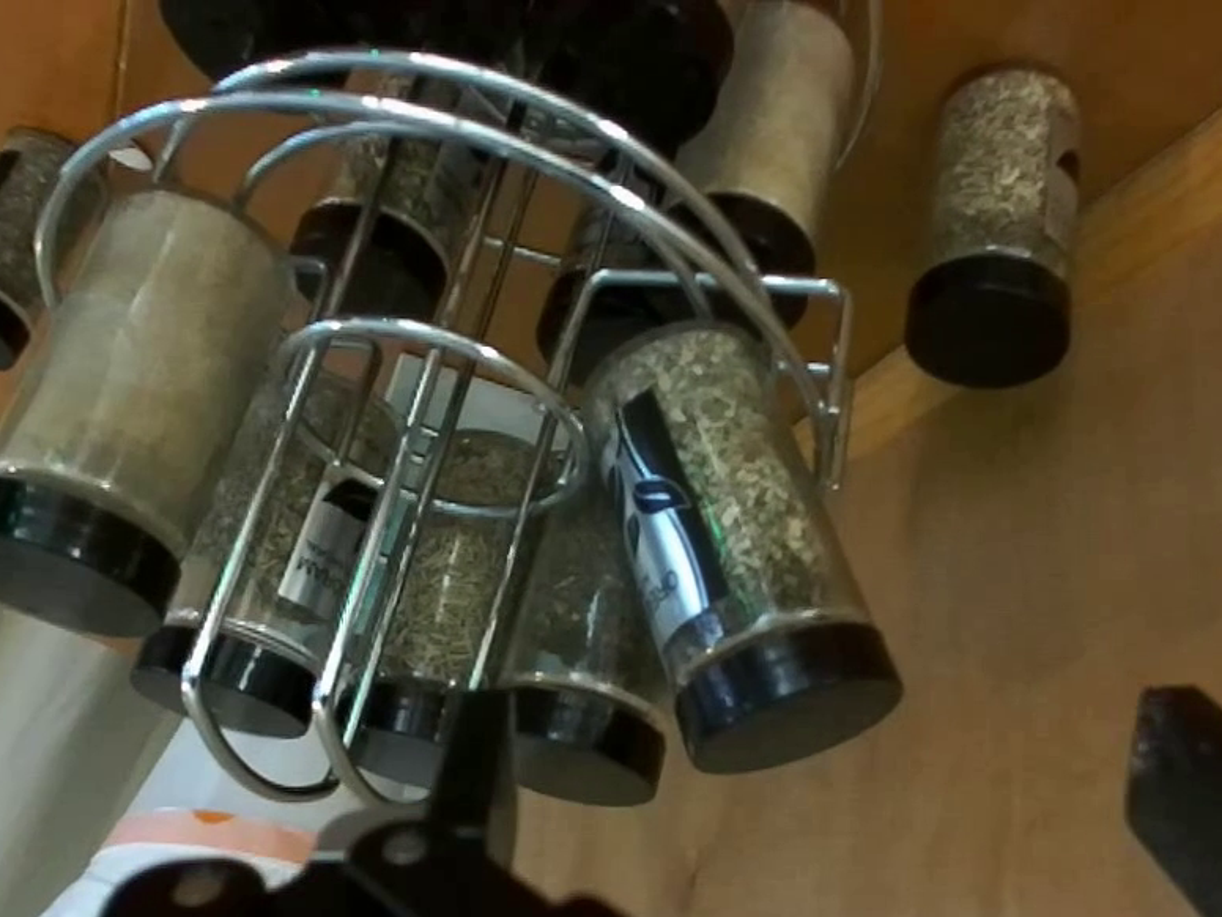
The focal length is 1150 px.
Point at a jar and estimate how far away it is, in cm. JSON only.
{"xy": [778, 667], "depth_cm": 21.1}
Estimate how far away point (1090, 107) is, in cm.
35.5
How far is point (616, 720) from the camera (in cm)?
26.0
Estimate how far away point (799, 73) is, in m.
0.319
